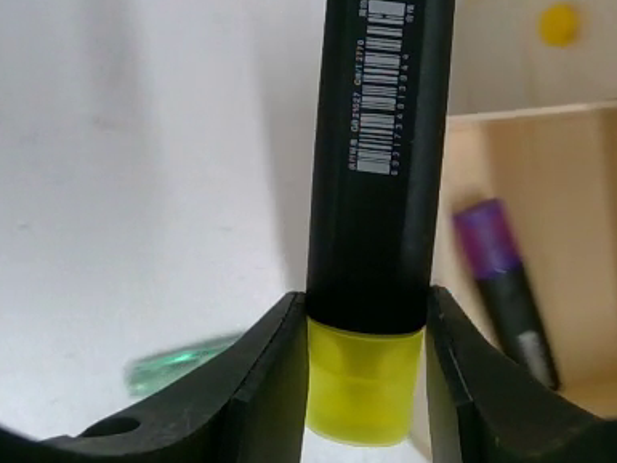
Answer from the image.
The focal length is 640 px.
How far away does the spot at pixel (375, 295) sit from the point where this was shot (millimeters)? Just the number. 128
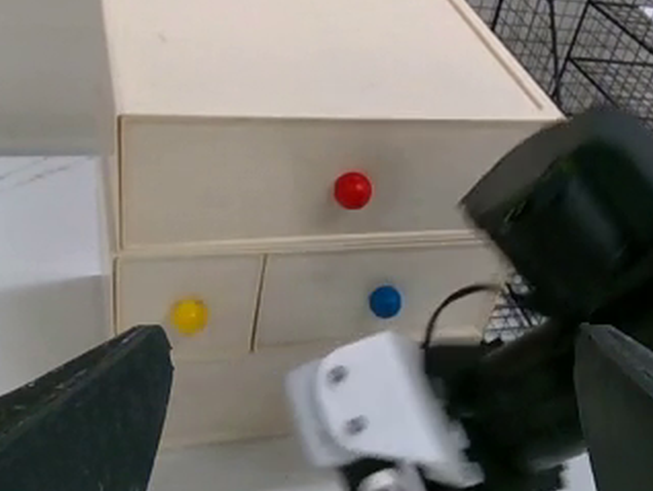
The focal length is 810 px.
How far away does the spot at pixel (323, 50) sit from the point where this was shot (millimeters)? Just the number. 433
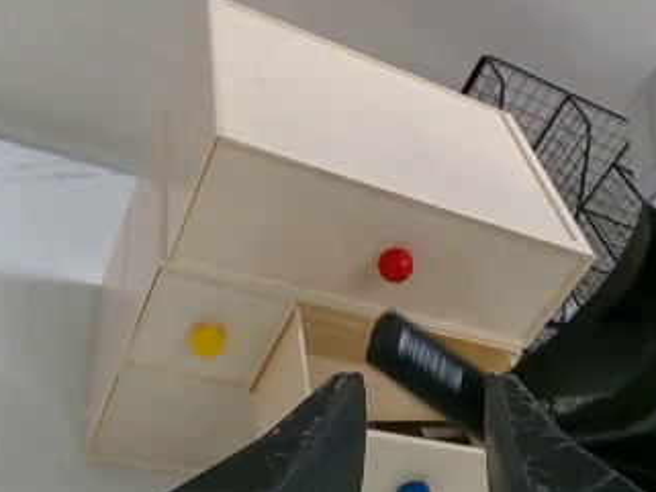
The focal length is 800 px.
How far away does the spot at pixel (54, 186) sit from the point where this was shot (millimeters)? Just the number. 701
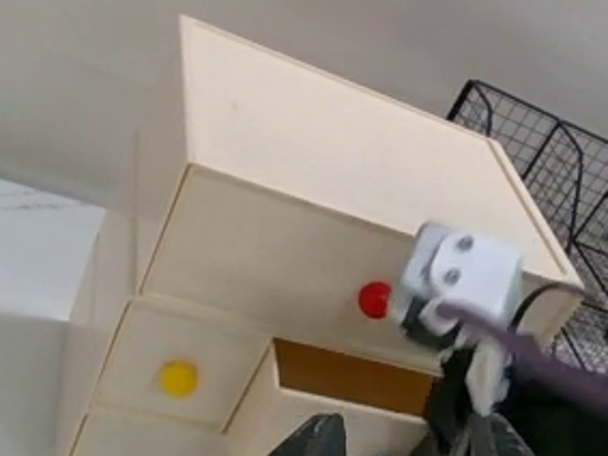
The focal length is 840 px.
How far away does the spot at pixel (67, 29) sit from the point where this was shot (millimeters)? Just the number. 711
